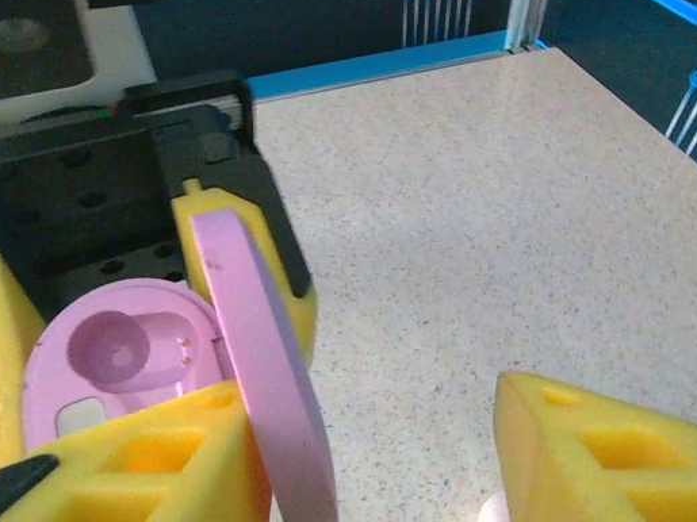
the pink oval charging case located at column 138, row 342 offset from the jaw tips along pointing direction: 18 mm
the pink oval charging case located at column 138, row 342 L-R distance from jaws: Left: 52 mm
